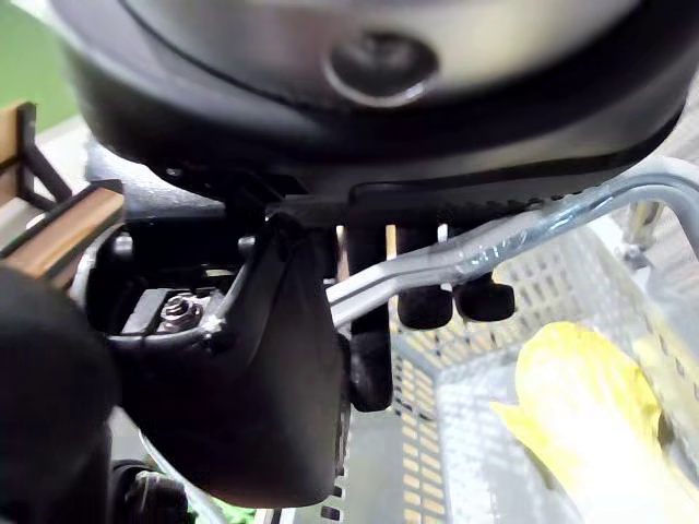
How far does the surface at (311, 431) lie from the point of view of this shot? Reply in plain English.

The surface at (311, 431) sits 73 millimeters from the camera.

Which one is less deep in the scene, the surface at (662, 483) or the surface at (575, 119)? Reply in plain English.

Checking the surface at (662, 483) against the surface at (575, 119), the one with less depth is the surface at (575, 119).

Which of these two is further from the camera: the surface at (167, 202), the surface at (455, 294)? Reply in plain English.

Of the surface at (167, 202) and the surface at (455, 294), the one with the larger depth is the surface at (455, 294).

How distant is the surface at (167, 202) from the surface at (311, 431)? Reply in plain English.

Going straight from the surface at (311, 431) to the surface at (167, 202) covers 56 millimeters.

